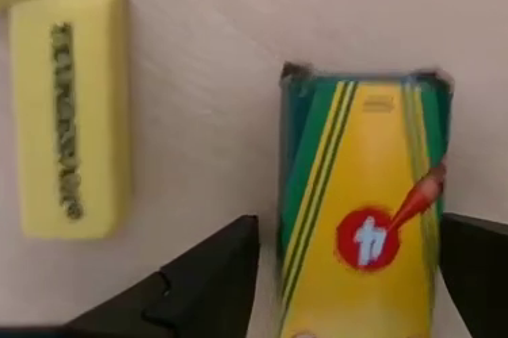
fingertips to the crayon box at (362,256)	17 mm.
